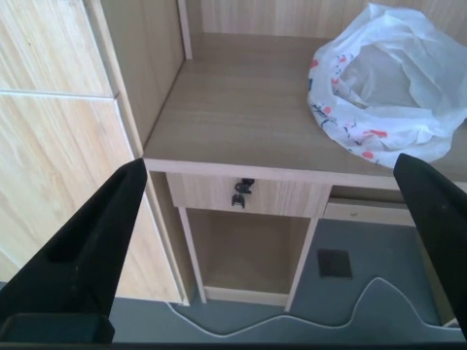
### width of the bag @ (395, 78)?
Roughly 26.3 cm.

### In this picture, how far from the camera is the bag @ (395, 78)?
Roughly 64.2 cm.

